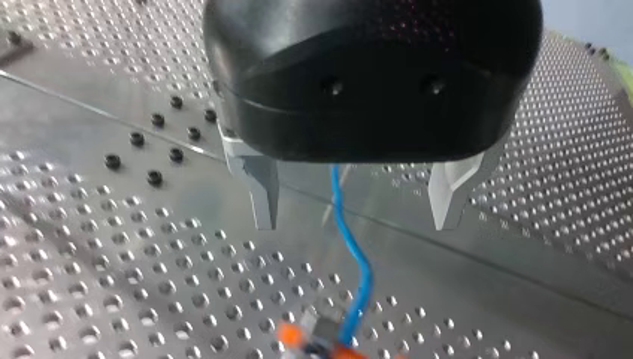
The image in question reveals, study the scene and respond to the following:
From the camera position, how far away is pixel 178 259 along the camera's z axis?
0.893 ft

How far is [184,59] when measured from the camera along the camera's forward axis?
436 mm

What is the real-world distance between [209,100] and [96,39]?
12.4cm

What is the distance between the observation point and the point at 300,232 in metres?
0.32

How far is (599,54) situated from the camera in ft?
2.86

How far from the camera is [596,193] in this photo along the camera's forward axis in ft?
1.57

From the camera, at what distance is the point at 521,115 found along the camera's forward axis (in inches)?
22.30

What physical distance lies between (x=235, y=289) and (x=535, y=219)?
285 millimetres

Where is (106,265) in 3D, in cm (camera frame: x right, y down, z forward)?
(-12.0, 4.3, 25.6)

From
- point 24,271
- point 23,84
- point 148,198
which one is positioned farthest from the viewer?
point 23,84

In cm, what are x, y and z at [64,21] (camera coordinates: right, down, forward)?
(-23.8, -15.6, 42.4)

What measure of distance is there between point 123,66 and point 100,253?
0.675ft

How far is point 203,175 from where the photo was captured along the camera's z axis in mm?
329

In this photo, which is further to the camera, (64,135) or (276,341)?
(64,135)

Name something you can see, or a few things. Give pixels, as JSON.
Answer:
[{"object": "blue cable", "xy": [363, 269]}]

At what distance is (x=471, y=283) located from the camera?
32.8 cm

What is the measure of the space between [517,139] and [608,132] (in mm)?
186

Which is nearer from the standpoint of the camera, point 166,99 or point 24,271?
point 24,271
